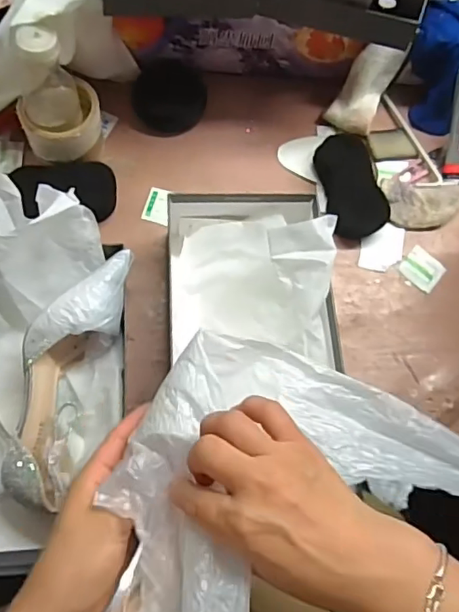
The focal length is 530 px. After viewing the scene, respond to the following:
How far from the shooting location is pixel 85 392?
1.776ft

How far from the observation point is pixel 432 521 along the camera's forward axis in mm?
815

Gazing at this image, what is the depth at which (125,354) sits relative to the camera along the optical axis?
0.562 metres

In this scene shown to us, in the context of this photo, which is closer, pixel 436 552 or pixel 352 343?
pixel 436 552

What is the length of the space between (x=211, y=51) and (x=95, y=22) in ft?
0.523

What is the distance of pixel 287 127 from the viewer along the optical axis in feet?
2.220

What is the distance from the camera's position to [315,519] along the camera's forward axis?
31.9cm

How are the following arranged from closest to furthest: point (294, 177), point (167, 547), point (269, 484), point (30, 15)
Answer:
point (269, 484), point (167, 547), point (30, 15), point (294, 177)

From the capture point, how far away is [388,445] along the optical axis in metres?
0.424

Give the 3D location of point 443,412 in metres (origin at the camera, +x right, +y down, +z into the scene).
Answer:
(0.218, 0.106, 0.585)

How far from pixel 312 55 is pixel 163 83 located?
19.2 centimetres

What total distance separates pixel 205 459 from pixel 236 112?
1.583 feet

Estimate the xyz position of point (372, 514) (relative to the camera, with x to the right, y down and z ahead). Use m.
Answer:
(0.081, 0.118, 0.332)

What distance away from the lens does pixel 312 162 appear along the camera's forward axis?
66.1cm

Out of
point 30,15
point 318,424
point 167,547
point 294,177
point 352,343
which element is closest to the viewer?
point 167,547

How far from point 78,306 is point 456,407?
40.1cm

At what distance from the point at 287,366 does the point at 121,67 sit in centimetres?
43.0

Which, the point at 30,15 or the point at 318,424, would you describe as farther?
the point at 30,15

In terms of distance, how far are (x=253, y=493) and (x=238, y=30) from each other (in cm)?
52.4

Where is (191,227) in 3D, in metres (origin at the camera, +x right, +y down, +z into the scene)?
(-0.043, -0.090, 0.591)

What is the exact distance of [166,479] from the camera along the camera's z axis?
15.08 inches

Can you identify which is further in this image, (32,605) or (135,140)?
(135,140)

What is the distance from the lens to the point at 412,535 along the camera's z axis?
1.078 ft
